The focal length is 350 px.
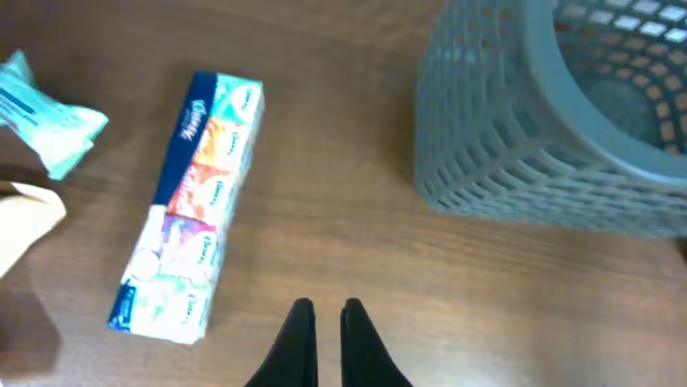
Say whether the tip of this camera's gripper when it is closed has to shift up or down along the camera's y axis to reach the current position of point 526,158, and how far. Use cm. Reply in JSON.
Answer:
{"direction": "up", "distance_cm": 5.6}

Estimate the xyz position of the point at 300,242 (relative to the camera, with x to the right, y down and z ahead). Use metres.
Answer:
(-0.050, 0.055, 0.398)

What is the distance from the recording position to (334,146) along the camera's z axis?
1.438ft

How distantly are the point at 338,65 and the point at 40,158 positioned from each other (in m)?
0.349

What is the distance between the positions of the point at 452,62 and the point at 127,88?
0.367 m

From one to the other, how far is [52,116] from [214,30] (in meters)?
0.213

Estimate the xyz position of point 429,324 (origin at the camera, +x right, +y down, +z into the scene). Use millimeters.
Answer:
(99, 149, 401)

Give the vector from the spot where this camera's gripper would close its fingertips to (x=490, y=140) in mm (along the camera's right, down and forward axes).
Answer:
(102, -71, 146)

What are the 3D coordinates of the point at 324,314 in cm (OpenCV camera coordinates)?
(-2.1, 13.1, 38.2)

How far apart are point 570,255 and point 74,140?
0.596 m

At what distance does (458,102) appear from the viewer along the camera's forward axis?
0.294m

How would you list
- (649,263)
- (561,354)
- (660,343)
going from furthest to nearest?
(649,263) > (660,343) > (561,354)

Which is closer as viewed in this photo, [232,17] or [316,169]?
[316,169]

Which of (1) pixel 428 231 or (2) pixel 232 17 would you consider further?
(2) pixel 232 17

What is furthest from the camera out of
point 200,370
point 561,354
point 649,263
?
point 649,263

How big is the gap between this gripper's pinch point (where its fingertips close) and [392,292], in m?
0.322

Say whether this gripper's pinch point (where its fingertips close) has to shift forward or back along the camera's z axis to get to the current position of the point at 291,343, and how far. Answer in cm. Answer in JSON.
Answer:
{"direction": "back", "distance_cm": 2.7}

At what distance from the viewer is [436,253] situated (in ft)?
1.395

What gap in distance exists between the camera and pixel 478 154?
0.856 feet

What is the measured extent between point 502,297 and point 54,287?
1.610 ft

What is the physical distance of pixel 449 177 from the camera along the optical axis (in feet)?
1.067

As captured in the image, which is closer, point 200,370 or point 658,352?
point 200,370

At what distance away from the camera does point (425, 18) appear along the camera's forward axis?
521 millimetres

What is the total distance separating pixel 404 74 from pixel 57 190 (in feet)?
1.436

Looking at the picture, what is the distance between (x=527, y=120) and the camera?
195 mm

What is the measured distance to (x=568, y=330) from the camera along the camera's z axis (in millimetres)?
430

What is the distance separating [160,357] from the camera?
34.2cm
